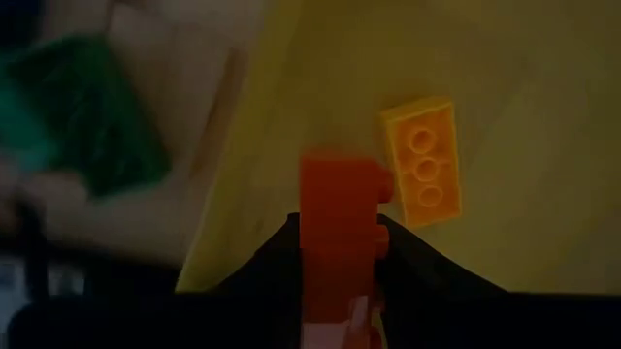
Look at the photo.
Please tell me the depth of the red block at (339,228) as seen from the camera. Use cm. The camera is 8.0 centimetres from the red block at (339,228).
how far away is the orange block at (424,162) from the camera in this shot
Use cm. Close to 15.8 centimetres.
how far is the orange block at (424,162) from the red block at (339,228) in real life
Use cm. Estimated: 9.4 centimetres.
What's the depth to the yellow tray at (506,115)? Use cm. That's 17.5 centimetres.
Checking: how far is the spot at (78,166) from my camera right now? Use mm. 135 millimetres or so.
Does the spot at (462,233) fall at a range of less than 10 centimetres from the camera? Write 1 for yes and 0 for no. 0
